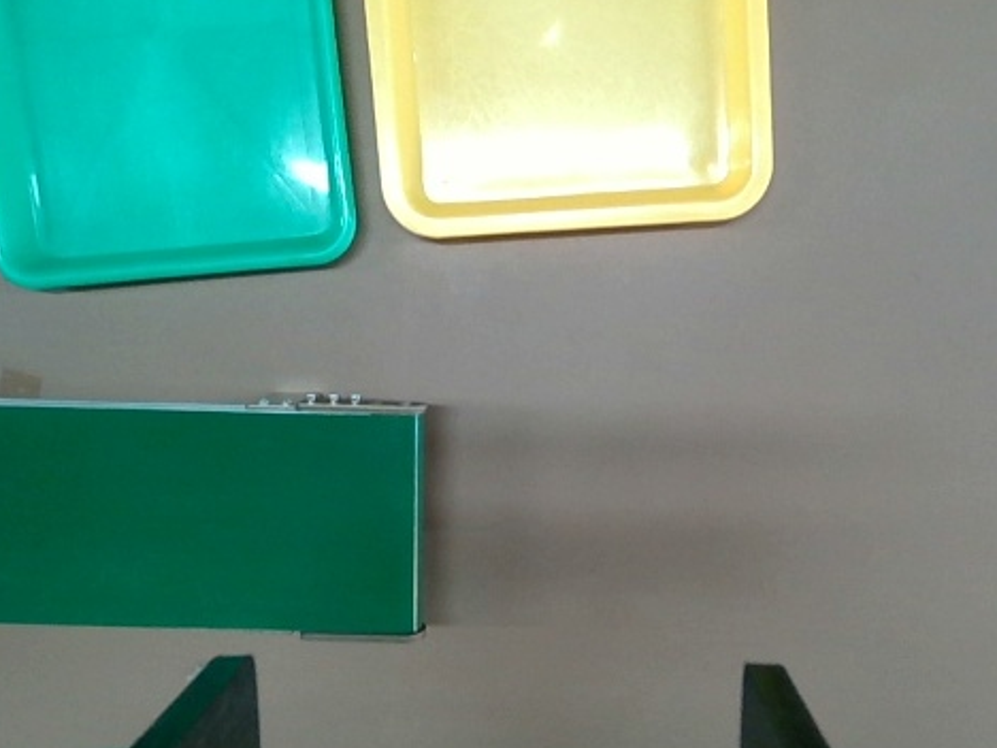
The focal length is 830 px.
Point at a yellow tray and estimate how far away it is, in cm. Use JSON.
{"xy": [567, 22], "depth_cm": 56.7}
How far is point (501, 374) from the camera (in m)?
0.597
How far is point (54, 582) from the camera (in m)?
0.543
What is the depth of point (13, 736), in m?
0.629
